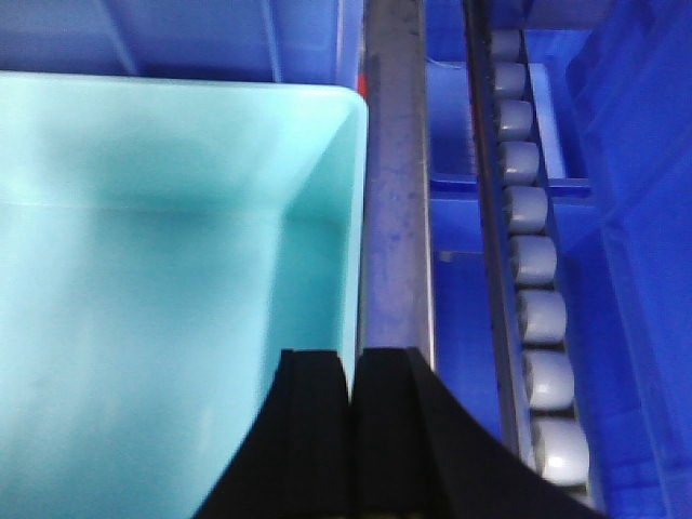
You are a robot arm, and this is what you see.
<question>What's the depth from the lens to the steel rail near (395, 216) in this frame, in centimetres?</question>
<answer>Approximately 30.5 cm.</answer>
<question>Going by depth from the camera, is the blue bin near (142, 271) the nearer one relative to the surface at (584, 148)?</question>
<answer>yes</answer>
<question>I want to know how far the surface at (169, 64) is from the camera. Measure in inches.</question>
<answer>Approximately 9.5 in.</answer>
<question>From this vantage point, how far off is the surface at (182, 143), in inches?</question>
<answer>Approximately 10.2 in.</answer>
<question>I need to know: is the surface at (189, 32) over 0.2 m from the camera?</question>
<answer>yes</answer>
